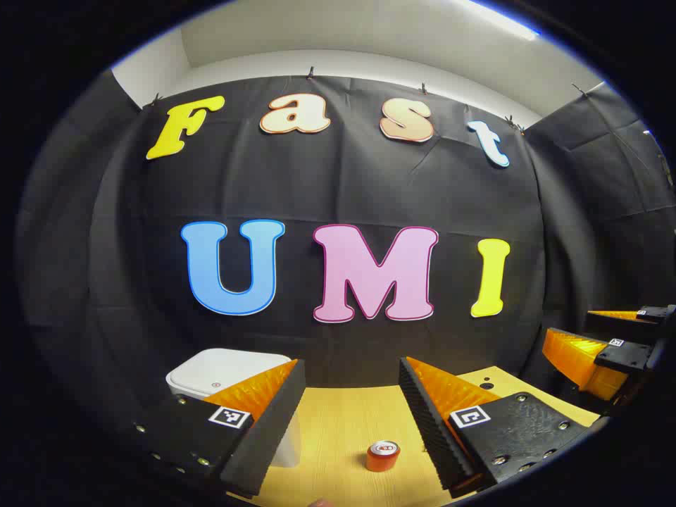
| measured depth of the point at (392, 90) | 66.0 centimetres |
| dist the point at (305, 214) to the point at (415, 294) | 42.0 centimetres |
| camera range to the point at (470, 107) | 66.0 centimetres |
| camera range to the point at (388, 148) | 64.8 centimetres |
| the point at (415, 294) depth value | 63.0 centimetres |
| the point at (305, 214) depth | 63.4 centimetres |
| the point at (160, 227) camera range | 58.9 centimetres |
